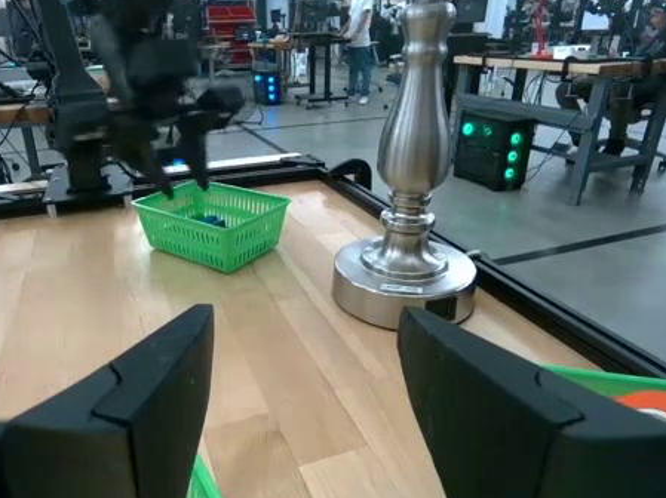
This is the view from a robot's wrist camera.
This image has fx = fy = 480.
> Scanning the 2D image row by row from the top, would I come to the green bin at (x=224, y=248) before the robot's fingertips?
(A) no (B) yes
B
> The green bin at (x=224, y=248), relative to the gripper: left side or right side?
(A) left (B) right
A
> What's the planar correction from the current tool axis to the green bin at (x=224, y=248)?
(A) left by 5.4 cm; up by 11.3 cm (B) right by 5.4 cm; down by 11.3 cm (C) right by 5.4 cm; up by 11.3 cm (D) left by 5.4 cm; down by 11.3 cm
D
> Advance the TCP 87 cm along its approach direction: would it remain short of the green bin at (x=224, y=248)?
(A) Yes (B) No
B
